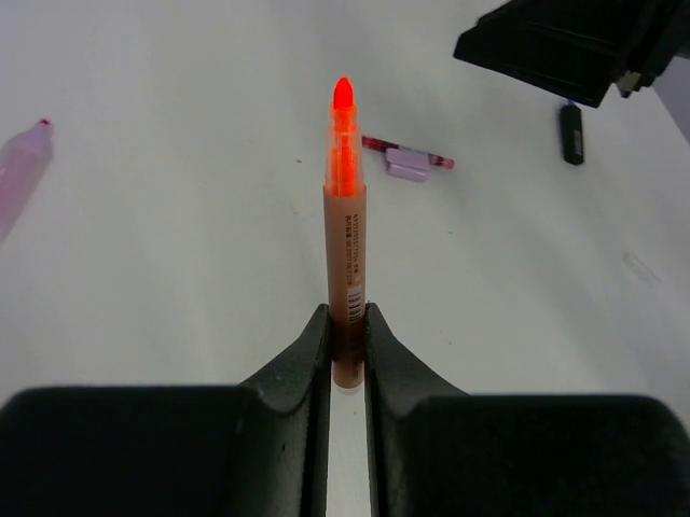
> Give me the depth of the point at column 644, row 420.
It's 3.3 cm away.
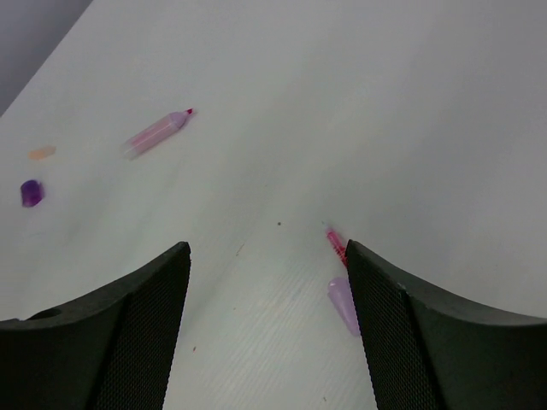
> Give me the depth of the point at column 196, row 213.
It's 34.9 cm away.
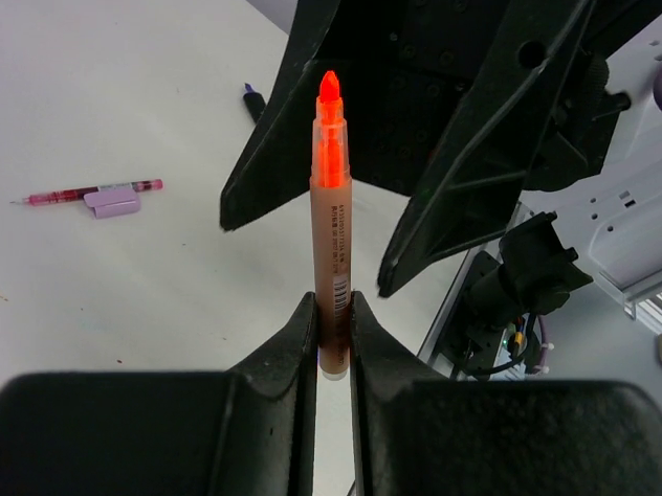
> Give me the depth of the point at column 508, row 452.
It's 3.1 cm away.
